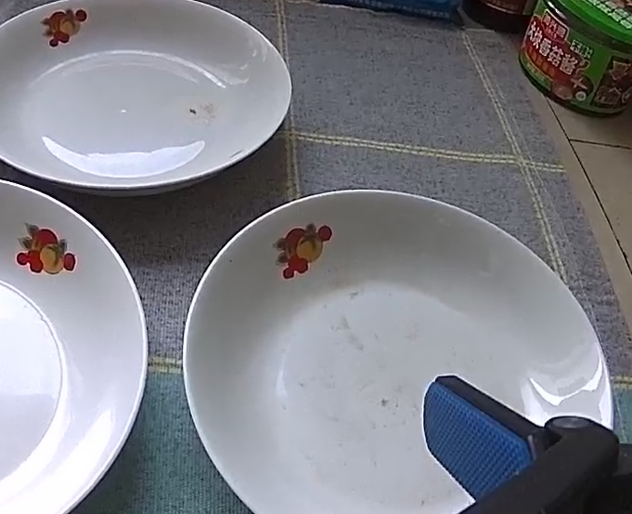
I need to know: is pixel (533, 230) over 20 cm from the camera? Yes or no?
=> yes
